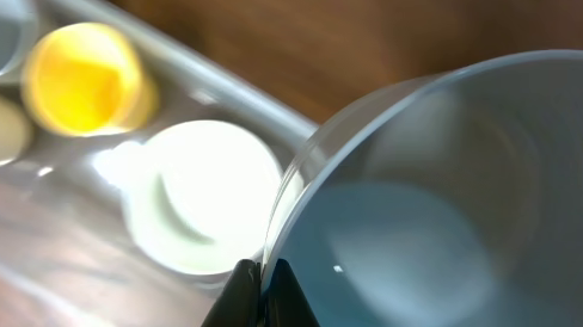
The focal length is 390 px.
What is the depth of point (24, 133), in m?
0.333
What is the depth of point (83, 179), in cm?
35.1
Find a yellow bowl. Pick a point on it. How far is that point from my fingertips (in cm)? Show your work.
Where the fingertips would meet: at (257, 291), depth ≈ 9.5 cm
Yellow bowl: at (90, 94), depth ≈ 29.9 cm
Forward = object depth − fingertip depth = 29.9 − 9.5 = 20.4 cm
Right of the fingertips ≈ -13.0 cm
Down from the fingertips ≈ -7.6 cm
Total distance = √(forward² + right² + down²) = √(20.4² + (-13.0)² + (-7.6)²) = 25.4 cm
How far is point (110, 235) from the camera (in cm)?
35.1
